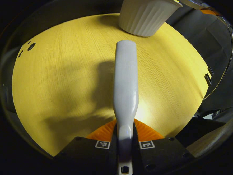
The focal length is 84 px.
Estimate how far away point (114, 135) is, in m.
0.082
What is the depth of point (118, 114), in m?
0.089
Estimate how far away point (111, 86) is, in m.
0.162
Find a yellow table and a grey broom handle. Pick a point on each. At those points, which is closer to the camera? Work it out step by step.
Yellow table: at (62, 77), depth ≈ 14.6 cm
Grey broom handle: at (125, 83), depth ≈ 9.5 cm
Compare the depths: 9.5 < 14.6
Closer: grey broom handle
